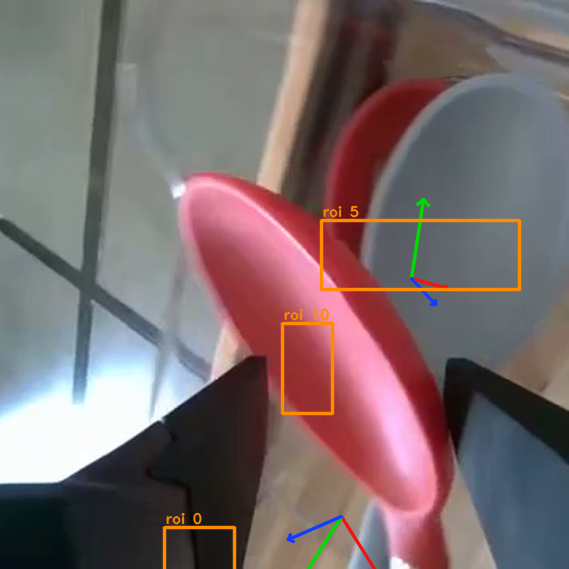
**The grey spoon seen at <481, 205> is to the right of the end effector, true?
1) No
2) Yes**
2

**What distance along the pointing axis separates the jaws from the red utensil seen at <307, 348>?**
2.2 centimeters

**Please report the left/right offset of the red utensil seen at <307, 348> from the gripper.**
left: 1.1 centimeters

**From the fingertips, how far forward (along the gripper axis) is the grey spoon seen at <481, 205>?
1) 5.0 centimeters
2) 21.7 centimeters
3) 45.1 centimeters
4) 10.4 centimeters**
1

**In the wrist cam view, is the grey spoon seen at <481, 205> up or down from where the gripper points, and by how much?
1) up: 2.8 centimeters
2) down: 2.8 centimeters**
1

